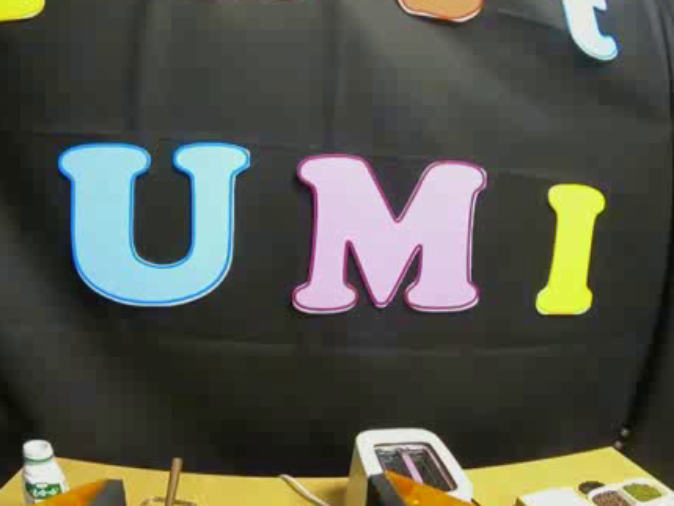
From the viewpoint of this photo, the toaster near (412,462) is 64.5 centimetres away.
From the look of it, the spot at (283,135) is 88.3 centimetres from the camera.
Measured from the camera, the spot at (517,434) is 103.6 centimetres away.
The toaster near (412,462) lies at a distance from the spot at (459,118) of about 70.7 centimetres.
The spot at (483,137) appears at a camera distance of 96.6 centimetres.
The z-distance from the camera to the spot at (32,173) is 78.5 centimetres.
The estimated depth of the spot at (459,118) from the camera is 95.3 centimetres.
